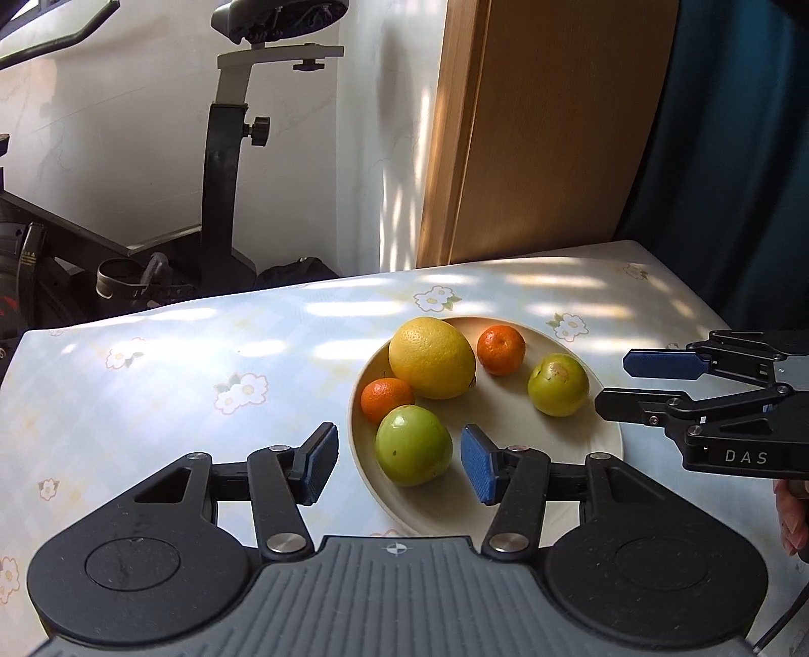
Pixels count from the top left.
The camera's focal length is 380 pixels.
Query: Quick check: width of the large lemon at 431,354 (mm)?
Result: 63 mm
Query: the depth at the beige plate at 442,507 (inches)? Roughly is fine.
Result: Roughly 9 in.
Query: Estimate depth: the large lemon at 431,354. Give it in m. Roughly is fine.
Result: Its depth is about 0.25 m.
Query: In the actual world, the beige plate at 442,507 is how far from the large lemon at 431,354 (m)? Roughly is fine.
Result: Around 0.10 m, point to point.
